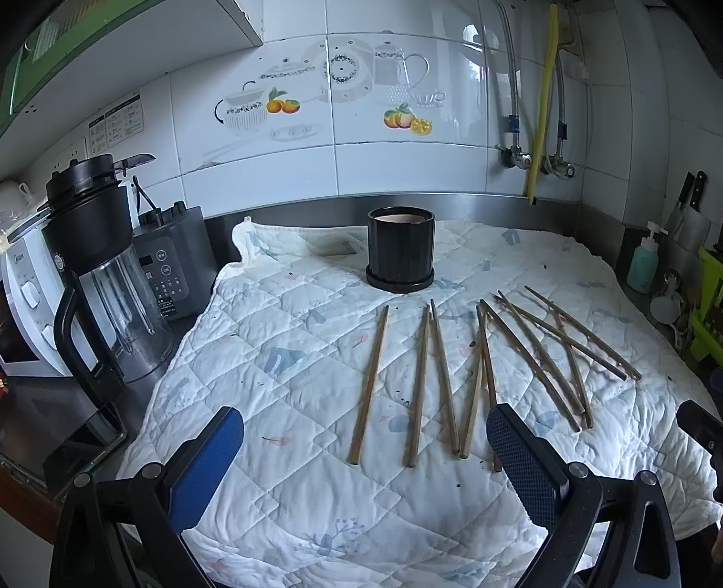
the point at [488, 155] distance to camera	56.2 cm
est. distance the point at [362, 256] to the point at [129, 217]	42.1 cm
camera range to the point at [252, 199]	56.0 cm
